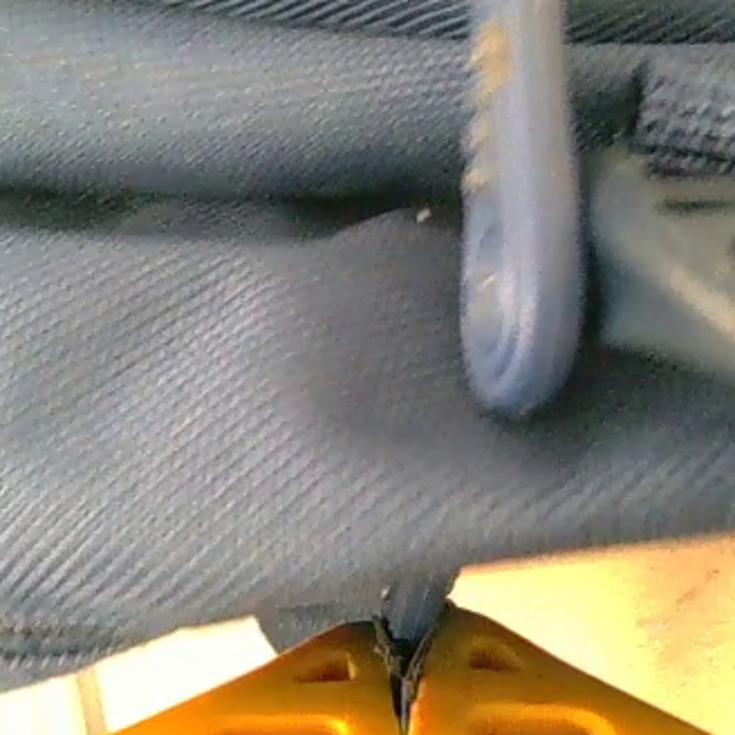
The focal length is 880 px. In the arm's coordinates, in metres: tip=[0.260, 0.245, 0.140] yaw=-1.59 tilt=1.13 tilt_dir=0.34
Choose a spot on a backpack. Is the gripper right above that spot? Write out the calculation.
Backpack: pixel (140, 375)
Where the gripper would land: (420, 682)
Offset right in the image: about 0.003 m
Offset up in the image: about 0.018 m
Image right, in the arm's axes = (cos(yaw), sin(yaw)) = (cos(-1.59), sin(-1.59)) = (-0.019, -1.000)
Image up, in the arm's axes = (-sin(yaw), cos(yaw)) = (1.000, -0.019)
Move = offset right * image right + offset up * image up = 0.003 * (-0.019, -1.000) + 0.018 * (1.000, -0.019) = (0.018, -0.003) m
Goal = tip + move = (0.260, 0.245) + (0.018, -0.003) = (0.278, 0.242) m
Length of the move = sqrt(0.018^2 + (-0.003)^2) = 0.018 m
Lined up (within 0.02 m)? 0.018 < 0.02, so yes
